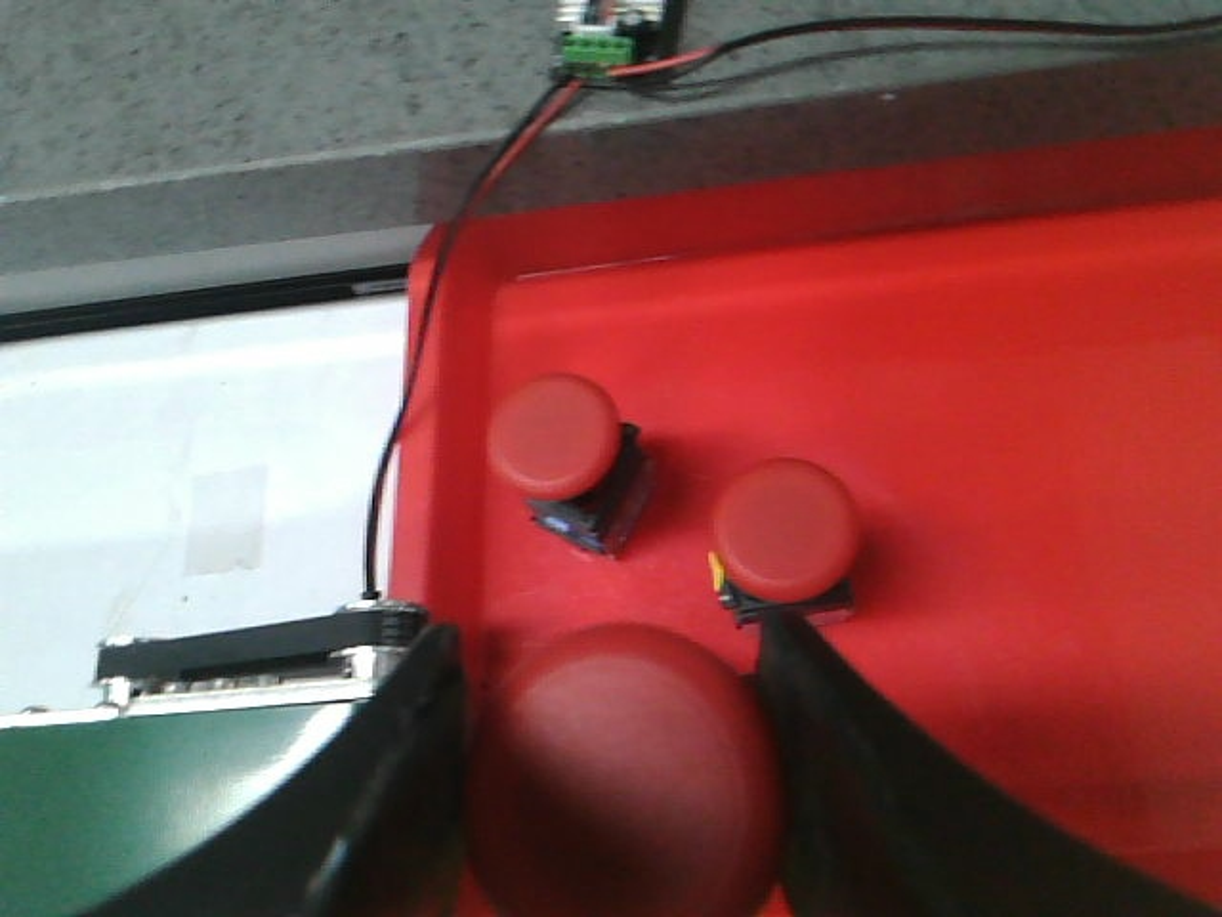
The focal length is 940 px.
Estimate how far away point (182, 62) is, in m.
0.321
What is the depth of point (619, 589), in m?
0.323
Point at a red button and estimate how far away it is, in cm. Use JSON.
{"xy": [787, 530], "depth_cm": 24.2}
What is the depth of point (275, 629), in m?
0.273
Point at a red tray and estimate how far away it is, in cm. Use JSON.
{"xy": [1003, 381], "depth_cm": 32.5}
